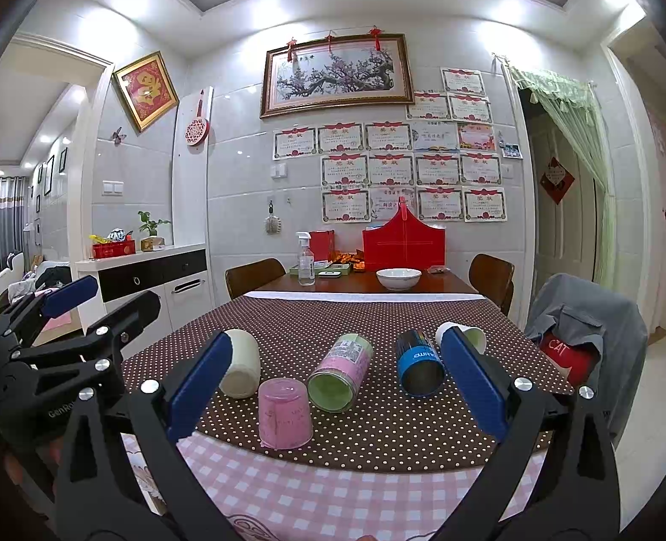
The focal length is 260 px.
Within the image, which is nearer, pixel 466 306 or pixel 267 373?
pixel 267 373

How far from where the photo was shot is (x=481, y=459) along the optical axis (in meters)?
0.19

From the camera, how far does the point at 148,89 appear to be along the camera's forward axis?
1178mm

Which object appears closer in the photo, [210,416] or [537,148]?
[210,416]

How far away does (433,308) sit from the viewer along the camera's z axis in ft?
2.31

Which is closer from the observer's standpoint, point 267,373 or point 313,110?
point 267,373

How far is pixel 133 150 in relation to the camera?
1225mm

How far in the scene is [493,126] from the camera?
3.901 ft

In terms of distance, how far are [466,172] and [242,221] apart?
1.41 m

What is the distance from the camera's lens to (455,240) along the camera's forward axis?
137.5 centimetres

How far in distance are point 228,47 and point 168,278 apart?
1.81 m

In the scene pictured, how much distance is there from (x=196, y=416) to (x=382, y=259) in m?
1.26

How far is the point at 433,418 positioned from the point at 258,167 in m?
1.61

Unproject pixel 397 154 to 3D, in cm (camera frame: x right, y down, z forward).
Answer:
(36.3, -65.0, 135.4)

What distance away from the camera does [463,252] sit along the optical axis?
1375mm

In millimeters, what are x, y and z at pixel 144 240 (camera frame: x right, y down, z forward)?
(-1076, -157, 1216)

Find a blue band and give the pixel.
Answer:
(420, 362)

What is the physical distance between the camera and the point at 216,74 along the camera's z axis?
145.2 centimetres
